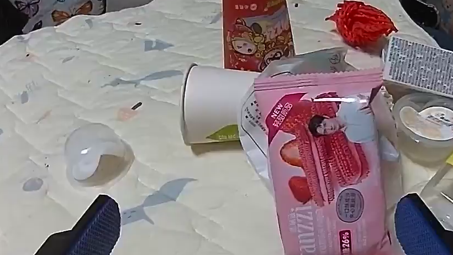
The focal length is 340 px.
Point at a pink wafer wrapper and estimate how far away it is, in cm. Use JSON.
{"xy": [325, 168], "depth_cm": 18.9}
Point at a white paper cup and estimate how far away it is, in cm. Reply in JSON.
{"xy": [209, 113], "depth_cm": 26.7}
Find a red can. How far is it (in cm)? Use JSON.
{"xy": [256, 25], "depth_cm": 29.1}
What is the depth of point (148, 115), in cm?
34.5
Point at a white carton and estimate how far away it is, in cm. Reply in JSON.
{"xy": [435, 66], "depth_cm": 26.4}
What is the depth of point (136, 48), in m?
0.477
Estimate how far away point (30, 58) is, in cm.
50.7
